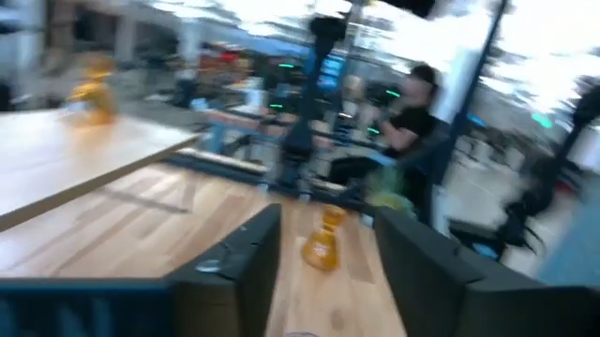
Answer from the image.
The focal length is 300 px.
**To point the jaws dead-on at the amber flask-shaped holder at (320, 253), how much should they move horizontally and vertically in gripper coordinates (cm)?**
1.8 cm to the right; 23.6 cm down

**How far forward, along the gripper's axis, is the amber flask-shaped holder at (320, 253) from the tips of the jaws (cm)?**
31.9 cm

